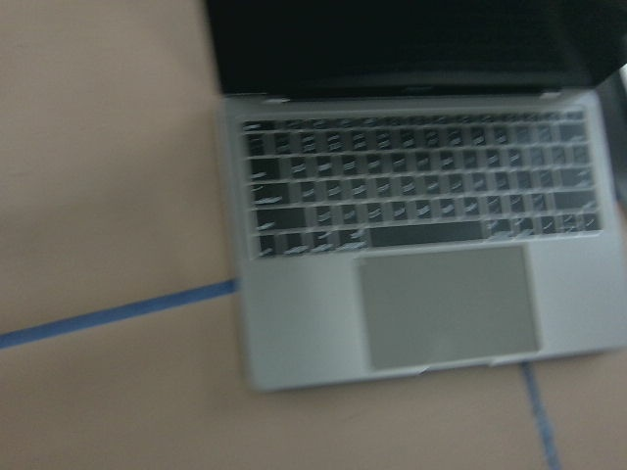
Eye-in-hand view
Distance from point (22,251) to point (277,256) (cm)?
Approx. 18.5 cm

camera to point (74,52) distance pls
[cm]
Approx. 35.5 cm

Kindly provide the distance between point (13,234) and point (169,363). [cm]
Approx. 14.8 cm

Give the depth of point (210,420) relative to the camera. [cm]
Approx. 31.4 cm

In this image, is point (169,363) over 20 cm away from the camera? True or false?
True

